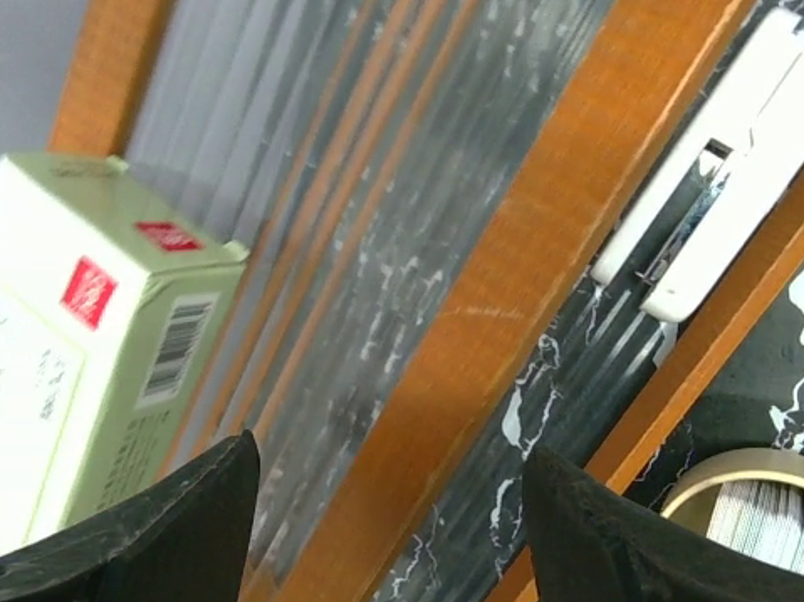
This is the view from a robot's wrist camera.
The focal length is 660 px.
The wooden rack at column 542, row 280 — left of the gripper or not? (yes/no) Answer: No
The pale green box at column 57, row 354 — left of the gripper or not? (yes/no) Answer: Yes
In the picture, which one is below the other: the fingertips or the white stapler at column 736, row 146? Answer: The fingertips
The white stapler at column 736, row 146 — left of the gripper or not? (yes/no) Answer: No
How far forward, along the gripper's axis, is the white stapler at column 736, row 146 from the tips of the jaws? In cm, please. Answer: Roughly 11.6 centimetres
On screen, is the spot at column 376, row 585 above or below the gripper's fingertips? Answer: Below
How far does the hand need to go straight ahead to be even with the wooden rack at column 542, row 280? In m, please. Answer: Roughly 0.012 metres
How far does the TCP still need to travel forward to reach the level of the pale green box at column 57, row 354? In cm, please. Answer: Roughly 1.6 centimetres
